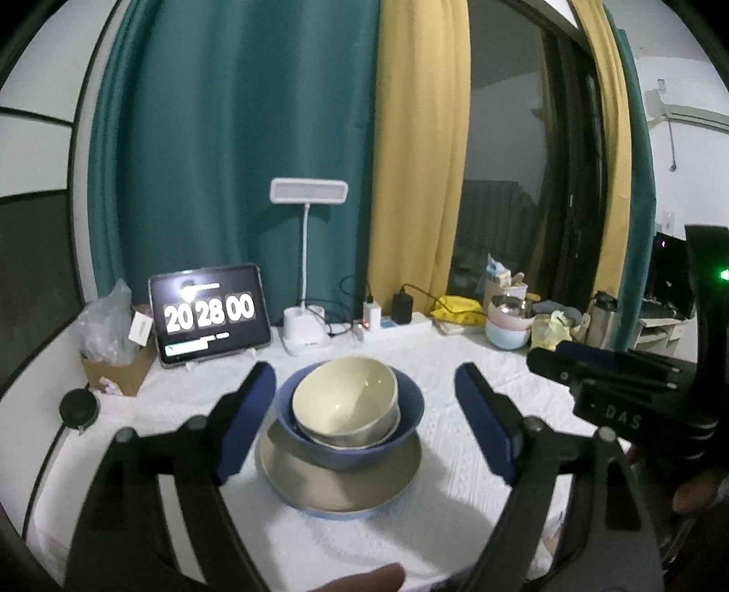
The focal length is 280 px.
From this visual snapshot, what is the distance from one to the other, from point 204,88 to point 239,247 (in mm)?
382

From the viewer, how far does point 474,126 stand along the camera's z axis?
0.913 meters

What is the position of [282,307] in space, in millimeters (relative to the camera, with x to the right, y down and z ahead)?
(-187, 30, 631)

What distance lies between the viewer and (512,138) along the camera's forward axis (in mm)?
1004

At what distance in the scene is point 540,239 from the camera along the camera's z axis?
1260mm

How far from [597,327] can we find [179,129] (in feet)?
3.272

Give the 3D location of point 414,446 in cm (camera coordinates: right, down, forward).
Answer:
(6.3, 18.2, 29.7)

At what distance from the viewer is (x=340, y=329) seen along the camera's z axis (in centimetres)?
67.7

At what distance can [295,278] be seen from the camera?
61.3 cm

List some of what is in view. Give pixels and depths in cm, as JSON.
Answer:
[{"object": "blue bowl", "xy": [410, 405], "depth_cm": 30.0}, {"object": "top bowl", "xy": [344, 401], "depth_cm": 33.2}]

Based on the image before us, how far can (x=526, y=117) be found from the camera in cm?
99.6

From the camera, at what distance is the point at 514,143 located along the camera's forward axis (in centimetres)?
102.1

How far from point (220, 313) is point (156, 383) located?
197 mm

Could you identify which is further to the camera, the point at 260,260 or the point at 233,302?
the point at 260,260

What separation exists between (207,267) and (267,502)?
456mm

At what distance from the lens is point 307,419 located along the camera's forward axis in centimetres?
28.6

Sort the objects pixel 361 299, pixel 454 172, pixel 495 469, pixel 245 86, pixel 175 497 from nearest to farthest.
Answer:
1. pixel 495 469
2. pixel 175 497
3. pixel 245 86
4. pixel 454 172
5. pixel 361 299

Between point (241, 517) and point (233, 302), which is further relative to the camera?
point (233, 302)
